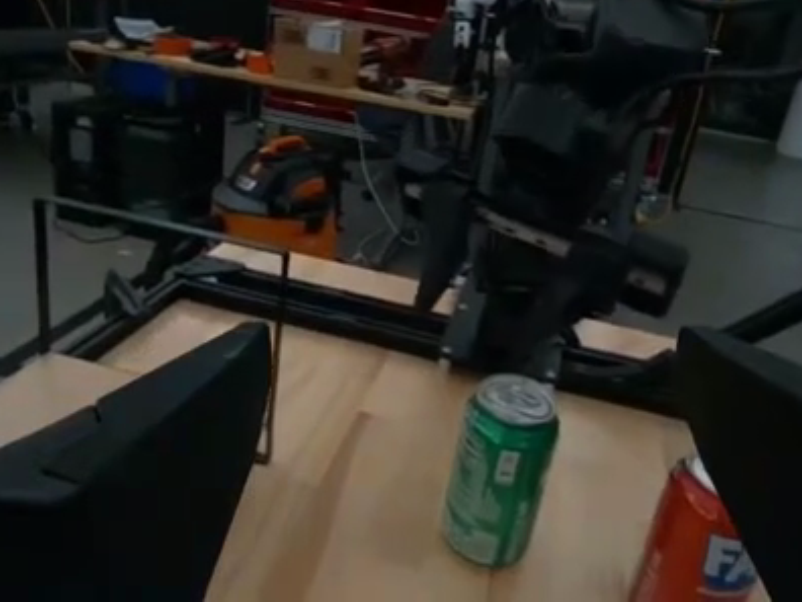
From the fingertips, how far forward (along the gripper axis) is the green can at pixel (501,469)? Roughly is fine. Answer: 24cm
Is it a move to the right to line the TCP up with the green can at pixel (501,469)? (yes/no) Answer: yes
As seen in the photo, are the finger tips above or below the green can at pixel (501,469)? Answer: above
